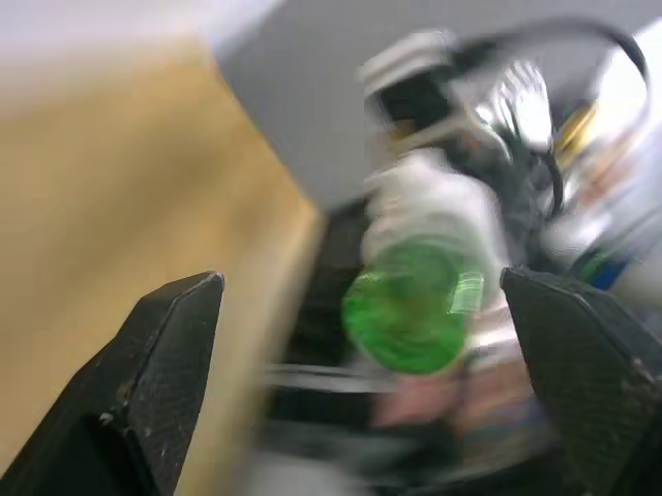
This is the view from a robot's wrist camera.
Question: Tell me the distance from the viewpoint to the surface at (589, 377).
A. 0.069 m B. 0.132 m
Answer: A.

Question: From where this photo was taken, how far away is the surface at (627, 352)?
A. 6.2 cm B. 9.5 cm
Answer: A.

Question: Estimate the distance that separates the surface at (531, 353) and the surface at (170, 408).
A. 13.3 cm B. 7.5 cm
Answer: B.

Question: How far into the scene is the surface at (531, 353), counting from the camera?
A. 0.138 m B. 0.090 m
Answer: B.

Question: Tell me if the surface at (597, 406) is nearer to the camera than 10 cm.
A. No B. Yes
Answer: B.

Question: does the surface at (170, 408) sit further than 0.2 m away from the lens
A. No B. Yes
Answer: A.

